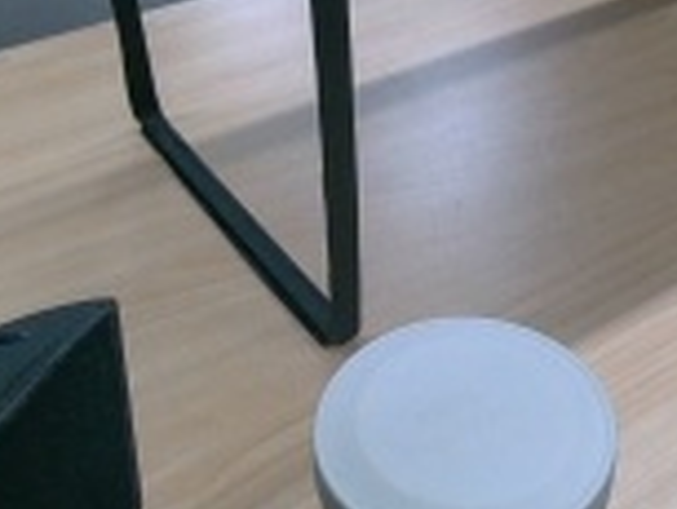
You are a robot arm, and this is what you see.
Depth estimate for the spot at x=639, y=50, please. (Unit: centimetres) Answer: 70 cm
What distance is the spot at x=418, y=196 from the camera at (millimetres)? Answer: 586 mm
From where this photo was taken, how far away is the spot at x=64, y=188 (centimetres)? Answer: 60 cm
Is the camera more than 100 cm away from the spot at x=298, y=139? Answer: no
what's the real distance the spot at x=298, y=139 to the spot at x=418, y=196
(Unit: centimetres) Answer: 9 cm
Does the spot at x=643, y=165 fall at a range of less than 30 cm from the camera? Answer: no
